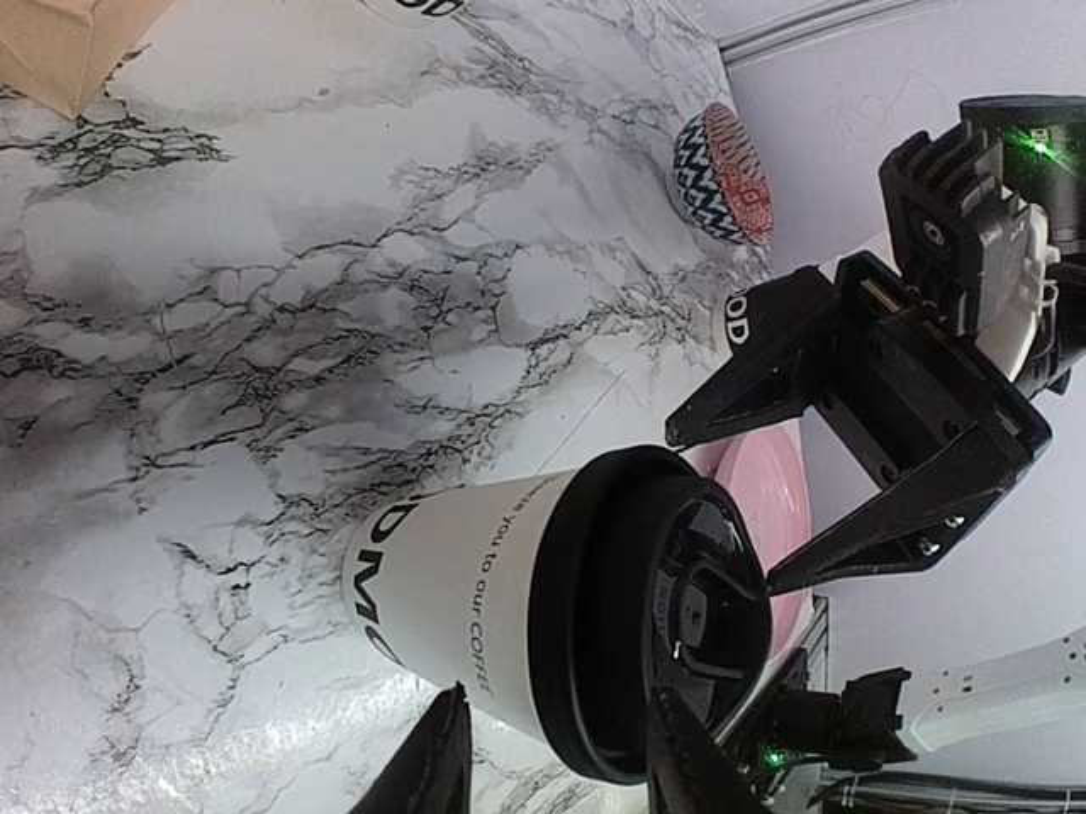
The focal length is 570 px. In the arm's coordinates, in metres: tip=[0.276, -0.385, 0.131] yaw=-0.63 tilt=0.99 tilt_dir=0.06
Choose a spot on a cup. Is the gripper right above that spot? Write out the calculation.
Cup: pixel (484, 594)
Spot straight below the gripper: (283, 610)
Offset right in the image ≈ 0.013 m
Offset up in the image ≈ 0.018 m
Image right, in the arm's axes = (cos(yaw), sin(yaw)) = (cos(-0.63), sin(-0.63)) = (0.808, -0.589)
Image up, in the arm's axes = (-sin(yaw), cos(yaw)) = (0.589, 0.808)
Move = offset right · image right + offset up · image up = 0.013 · (0.808, -0.589) + 0.018 · (0.589, 0.808) = (0.021, 0.007) m
Target = tip + move = (0.276, -0.385) + (0.021, 0.007) = (0.297, -0.378) m
Distance to move = √(0.021² + 0.007²) = 0.022 m
Lined up (within 0.02 m)? 0.022 ≥ 0.02, so no
